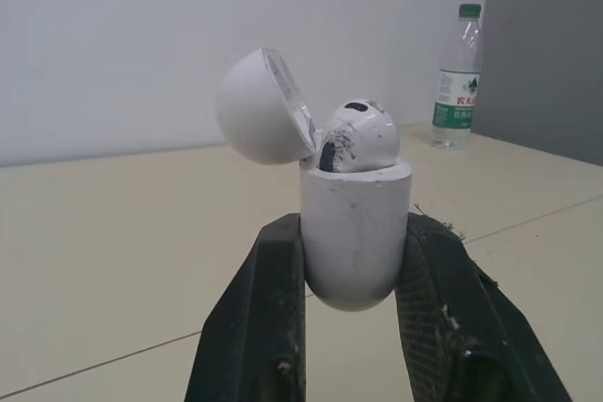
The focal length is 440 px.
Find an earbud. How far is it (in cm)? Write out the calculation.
Pixel: (360, 135)
Opposite edges: (323, 136), (398, 136)
Size in pixels = 398 − 323 = 75 px
Actual size ≈ 1.4 cm
Depth = focal length × actual size ÷ size in pixels = 440 × 1.4 ÷ 75 = 8.2 cm
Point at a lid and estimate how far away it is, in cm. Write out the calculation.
Pixel: (264, 119)
Opposite edges: (238, 62), (284, 163)
Size in pixels = √((284 − 238)² + (163 − 62)²) = 111 px
Actual size ≈ 1.9 cm
Depth = focal length × actual size ÷ size in pixels = 440 × 1.9 ÷ 111 = 7.5 cm
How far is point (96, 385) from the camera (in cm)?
22.3
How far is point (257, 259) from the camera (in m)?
0.072
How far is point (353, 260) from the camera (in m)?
0.079
